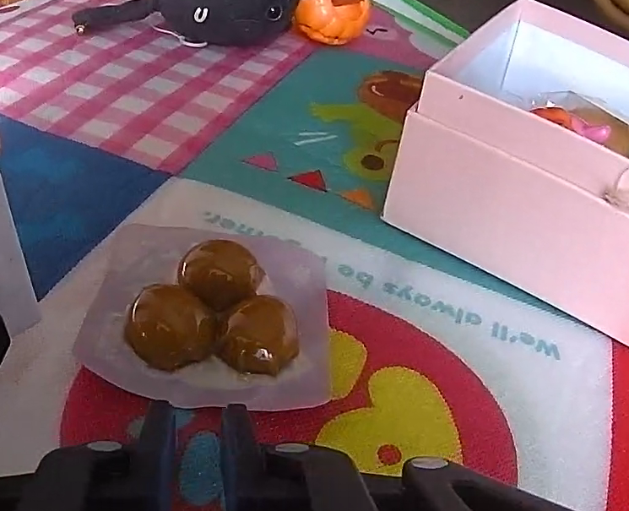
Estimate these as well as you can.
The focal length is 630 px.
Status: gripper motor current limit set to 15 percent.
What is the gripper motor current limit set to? 15 percent
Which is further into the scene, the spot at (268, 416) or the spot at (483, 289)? The spot at (483, 289)
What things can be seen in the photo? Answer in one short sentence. There are three shiny brown balls on a pale sheet, a pink box, a black toy, a small orange pumpkin and a colourful printed mat, with a black gripper at the bottom edge.
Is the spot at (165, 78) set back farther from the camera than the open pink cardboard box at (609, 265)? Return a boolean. True
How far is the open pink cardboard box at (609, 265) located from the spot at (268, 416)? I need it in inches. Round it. Approx. 5 inches
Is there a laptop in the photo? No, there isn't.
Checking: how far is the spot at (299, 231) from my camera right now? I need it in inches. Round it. Approx. 10 inches
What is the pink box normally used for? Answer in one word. Storage
